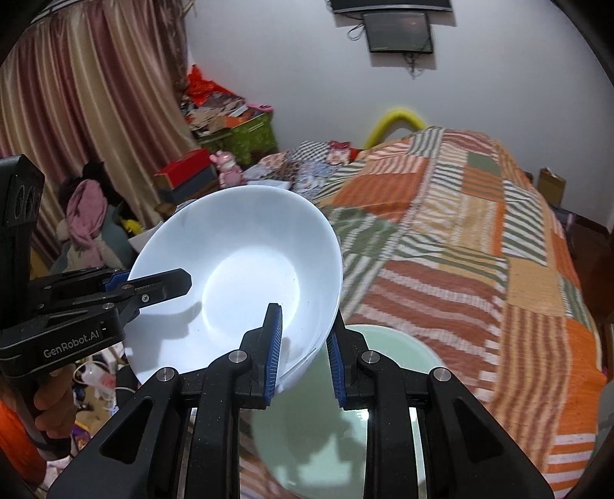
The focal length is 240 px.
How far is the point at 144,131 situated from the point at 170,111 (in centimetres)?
25.1

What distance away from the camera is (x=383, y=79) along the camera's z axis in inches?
44.09

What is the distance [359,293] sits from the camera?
0.988ft

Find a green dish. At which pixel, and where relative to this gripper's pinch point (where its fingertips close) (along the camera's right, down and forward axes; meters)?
(345, 415), offset (0.043, 0.115, 0.056)

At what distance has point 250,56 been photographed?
1318 millimetres

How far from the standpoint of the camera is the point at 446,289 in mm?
271

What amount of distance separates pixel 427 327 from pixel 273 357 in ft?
0.75

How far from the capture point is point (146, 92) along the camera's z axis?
1152mm

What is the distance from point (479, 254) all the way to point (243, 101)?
1970 millimetres

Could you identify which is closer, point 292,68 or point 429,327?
point 429,327

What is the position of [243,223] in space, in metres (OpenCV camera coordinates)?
(-0.040, -0.022, 0.163)

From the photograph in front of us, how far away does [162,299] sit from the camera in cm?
12.1

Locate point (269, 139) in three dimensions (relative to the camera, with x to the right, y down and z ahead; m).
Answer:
(-0.233, -0.904, 1.694)

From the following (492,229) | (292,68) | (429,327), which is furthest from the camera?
(292,68)

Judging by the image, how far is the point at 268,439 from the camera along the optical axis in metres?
0.17

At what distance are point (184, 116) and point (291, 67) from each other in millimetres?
887

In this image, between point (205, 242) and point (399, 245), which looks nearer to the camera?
point (205, 242)

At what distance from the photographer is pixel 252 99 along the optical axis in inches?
63.32
